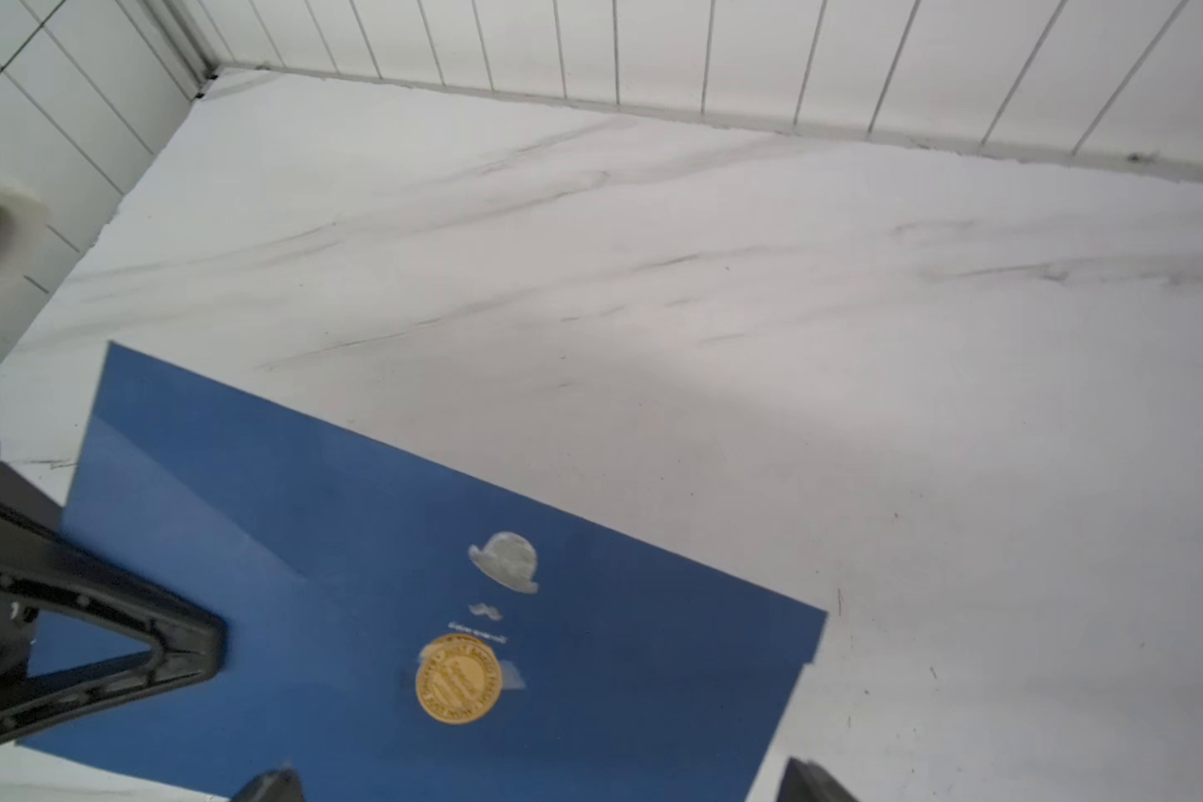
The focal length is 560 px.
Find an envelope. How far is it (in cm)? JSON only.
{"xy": [351, 553], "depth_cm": 14.6}
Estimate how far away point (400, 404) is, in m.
0.415
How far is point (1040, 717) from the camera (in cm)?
27.6
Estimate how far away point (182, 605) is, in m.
0.143
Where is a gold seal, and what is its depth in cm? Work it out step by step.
Location: (455, 681)
Opposite edges: (459, 634), (459, 723)
Size in pixels = 723 - 634 = 89 px
Physical size: about 2.4 cm
Depth = focal length * physical size / size in pixels = 560 * 2.4 / 89 = 15.1 cm
